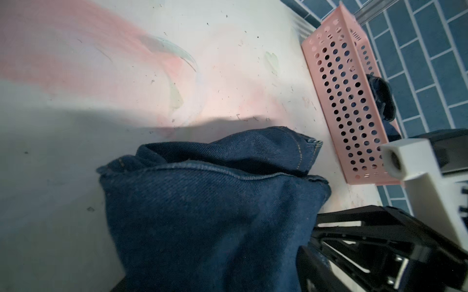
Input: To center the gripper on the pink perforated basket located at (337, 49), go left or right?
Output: Right
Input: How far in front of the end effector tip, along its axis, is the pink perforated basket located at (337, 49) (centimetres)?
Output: Approx. 31.0 cm
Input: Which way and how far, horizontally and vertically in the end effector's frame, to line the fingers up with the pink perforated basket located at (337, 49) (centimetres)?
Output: Right by 21.7 cm, up by 12.3 cm
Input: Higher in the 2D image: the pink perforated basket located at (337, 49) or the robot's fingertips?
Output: The pink perforated basket located at (337, 49)
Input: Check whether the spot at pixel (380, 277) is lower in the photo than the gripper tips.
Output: Yes
